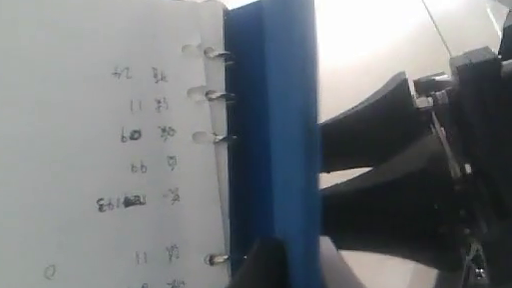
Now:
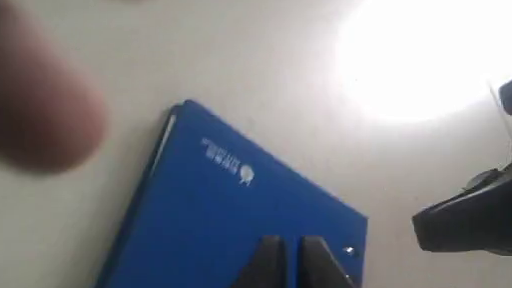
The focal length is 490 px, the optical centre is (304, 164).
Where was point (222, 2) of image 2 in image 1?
out of view
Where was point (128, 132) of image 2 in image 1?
out of view
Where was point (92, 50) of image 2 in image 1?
out of view
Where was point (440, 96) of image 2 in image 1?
out of view
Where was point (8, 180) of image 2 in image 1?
out of view
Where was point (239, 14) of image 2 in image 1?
out of view
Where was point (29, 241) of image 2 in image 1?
out of view
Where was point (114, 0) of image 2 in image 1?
out of view
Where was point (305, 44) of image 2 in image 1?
out of view
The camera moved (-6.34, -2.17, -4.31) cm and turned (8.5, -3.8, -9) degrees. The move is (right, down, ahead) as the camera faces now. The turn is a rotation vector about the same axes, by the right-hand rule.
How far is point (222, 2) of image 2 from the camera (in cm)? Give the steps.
Same point in image 1: out of view, so can't triangulate
Depth ≈ 32.1 cm
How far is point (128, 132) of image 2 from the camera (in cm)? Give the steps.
Same point in image 1: out of view, so can't triangulate
Depth ≈ 24.1 cm
